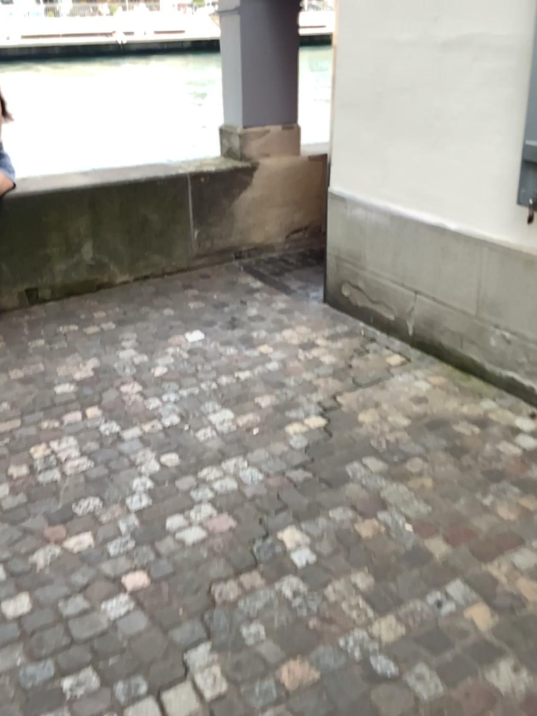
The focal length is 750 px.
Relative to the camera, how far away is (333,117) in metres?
4.11

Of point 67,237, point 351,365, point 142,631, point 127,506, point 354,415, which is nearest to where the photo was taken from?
point 142,631

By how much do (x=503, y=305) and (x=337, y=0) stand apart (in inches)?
72.5

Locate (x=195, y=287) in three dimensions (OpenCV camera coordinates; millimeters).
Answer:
(-467, -452, 4784)

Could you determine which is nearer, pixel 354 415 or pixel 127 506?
pixel 127 506

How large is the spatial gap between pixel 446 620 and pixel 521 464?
892mm

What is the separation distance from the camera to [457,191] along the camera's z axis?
342 centimetres

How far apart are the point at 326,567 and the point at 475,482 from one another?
709mm

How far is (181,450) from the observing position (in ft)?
9.96

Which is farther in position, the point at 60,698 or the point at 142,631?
the point at 142,631

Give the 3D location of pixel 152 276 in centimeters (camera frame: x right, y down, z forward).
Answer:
(-77, -54, 497)

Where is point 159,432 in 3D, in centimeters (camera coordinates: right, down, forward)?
(-46, 31, 317)

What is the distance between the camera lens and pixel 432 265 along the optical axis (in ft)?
12.0

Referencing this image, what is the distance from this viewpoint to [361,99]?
3873 mm

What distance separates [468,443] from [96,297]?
2607mm

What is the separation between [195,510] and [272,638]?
0.67 meters

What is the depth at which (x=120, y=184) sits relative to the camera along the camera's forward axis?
480 centimetres

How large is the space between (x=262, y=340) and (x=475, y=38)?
69.6 inches

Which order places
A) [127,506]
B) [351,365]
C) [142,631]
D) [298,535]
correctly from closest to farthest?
[142,631], [298,535], [127,506], [351,365]

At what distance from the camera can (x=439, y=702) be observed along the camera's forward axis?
1855 mm

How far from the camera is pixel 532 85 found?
9.55ft

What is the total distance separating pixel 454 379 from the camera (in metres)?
3.51

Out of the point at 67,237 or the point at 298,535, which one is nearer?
the point at 298,535
